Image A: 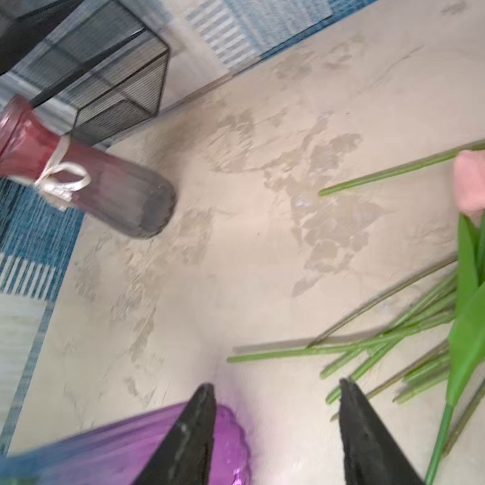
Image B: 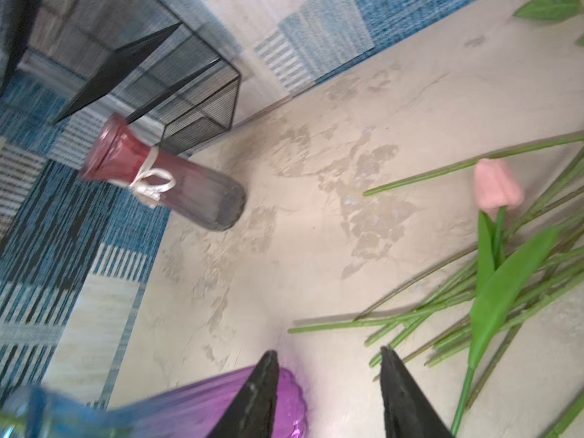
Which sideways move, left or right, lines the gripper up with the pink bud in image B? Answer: Right.
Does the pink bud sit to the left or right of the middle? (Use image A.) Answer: Right.
